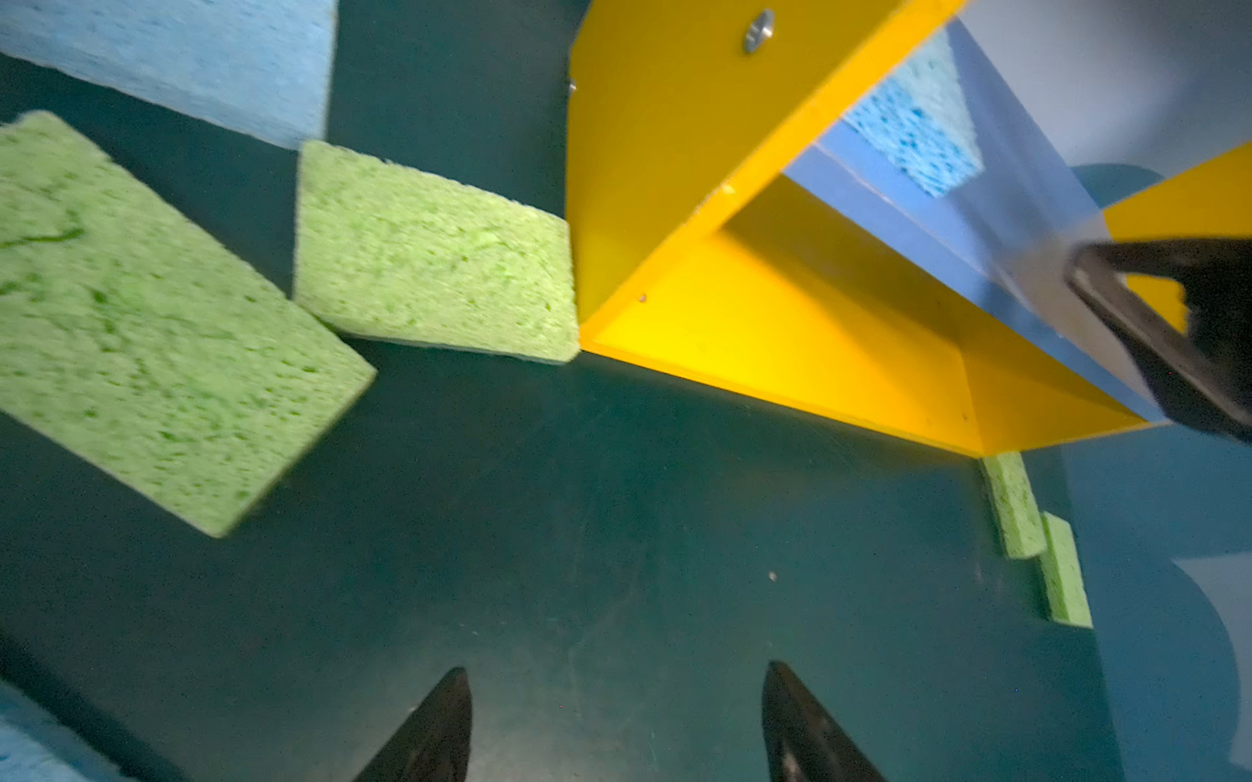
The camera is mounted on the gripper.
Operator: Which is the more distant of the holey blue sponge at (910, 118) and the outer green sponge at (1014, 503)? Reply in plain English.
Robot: The outer green sponge is the farther one.
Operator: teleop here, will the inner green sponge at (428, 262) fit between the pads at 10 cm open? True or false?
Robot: True.
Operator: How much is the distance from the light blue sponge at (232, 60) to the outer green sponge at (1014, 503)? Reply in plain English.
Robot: Somewhere around 67.7 cm.
